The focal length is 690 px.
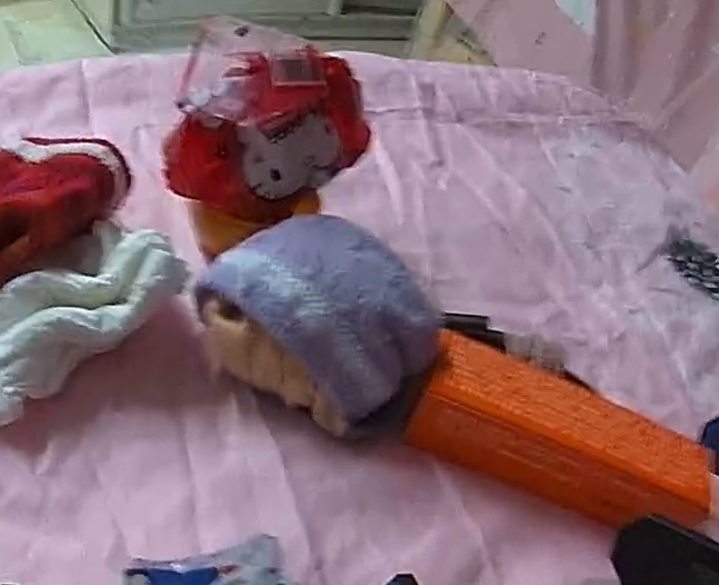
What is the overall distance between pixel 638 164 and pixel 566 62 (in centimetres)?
120.7

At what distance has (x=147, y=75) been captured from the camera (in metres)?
0.277

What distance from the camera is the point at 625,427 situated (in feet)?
0.579

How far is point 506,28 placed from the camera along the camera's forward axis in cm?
155.9

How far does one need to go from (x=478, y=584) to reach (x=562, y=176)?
8.47 inches

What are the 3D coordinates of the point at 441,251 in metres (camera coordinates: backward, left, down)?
(-0.245, -0.030, -0.015)

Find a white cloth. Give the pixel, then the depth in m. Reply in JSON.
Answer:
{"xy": [41, 337], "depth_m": 0.148}

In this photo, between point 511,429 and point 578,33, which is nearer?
point 511,429

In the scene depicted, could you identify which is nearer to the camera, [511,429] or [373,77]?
[511,429]

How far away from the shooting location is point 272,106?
17.3 centimetres

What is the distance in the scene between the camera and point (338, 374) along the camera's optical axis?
0.159 m

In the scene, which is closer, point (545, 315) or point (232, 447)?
point (232, 447)

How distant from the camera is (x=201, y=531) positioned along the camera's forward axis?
0.473ft

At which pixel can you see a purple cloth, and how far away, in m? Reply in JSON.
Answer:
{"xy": [319, 326], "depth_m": 0.156}

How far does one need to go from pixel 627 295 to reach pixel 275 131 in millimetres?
157

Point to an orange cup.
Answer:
[229, 227]

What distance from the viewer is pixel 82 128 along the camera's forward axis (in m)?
0.248

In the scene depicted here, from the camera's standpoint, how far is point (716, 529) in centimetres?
19.0

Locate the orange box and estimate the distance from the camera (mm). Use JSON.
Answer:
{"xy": [563, 437], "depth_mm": 167}

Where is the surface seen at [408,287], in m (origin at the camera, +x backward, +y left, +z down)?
(-0.168, -0.012, -0.001)

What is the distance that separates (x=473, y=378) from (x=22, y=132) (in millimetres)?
190
